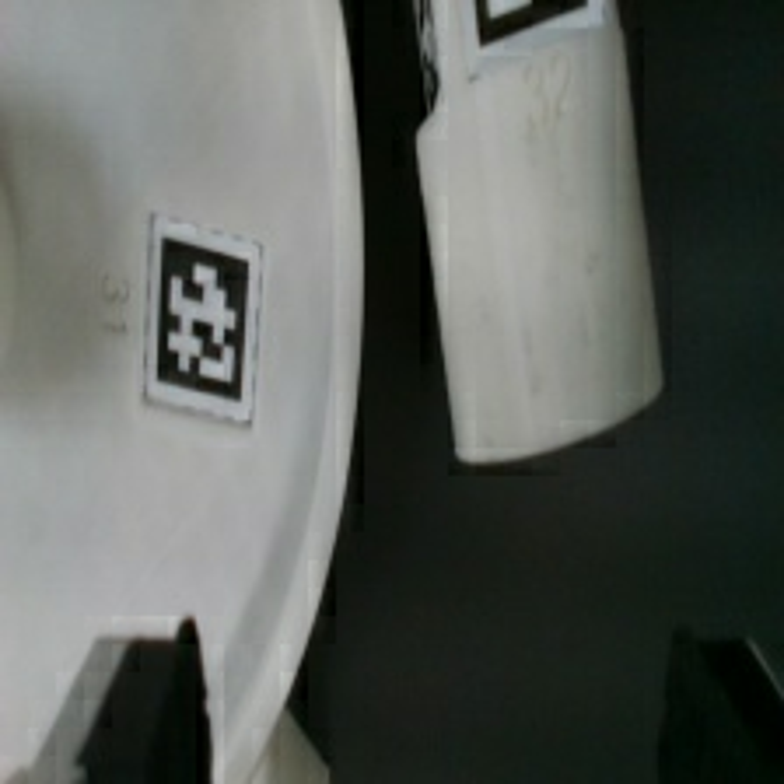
1. For a two-finger grasp, how wide is the small tag near (204, 288), in centimeters? Number only.
2.5
2. camera to the small tag near (204, 288) distance pls
Answer in centimeters. Number only.
12.9
